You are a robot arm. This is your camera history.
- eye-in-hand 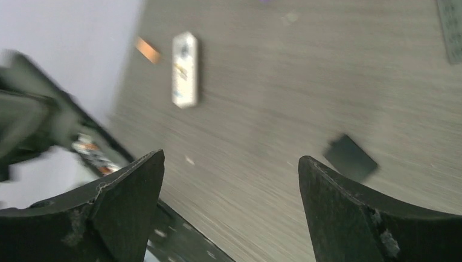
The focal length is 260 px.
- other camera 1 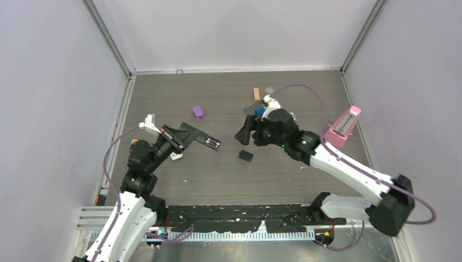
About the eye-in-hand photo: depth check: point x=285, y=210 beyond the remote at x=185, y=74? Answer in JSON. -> {"answer": false}
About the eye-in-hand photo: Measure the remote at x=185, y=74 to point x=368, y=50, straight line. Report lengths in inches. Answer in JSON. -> {"answer_in": 11.9}
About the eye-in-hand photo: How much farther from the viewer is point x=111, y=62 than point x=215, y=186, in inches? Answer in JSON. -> {"answer_in": 10.6}
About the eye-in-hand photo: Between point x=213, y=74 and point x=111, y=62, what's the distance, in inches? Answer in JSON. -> {"answer_in": 15.3}
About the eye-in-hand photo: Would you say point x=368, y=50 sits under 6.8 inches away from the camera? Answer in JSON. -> {"answer": false}
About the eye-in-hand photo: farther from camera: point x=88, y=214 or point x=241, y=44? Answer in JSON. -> {"answer": "point x=241, y=44"}
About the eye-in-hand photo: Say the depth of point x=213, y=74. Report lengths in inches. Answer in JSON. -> {"answer_in": 18.4}
